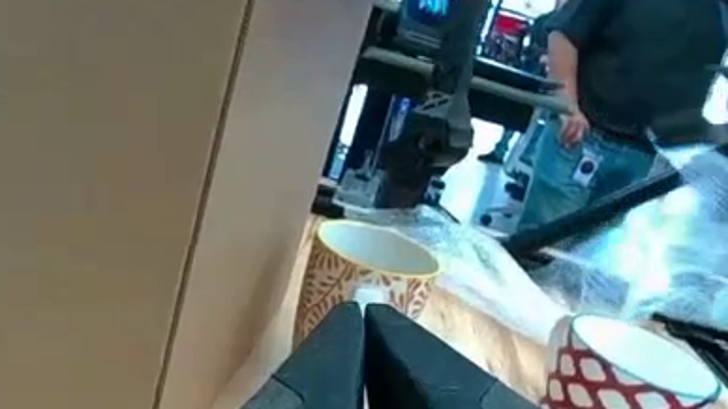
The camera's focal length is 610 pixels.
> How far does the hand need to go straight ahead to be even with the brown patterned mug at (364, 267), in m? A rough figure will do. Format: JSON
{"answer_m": 0.21}
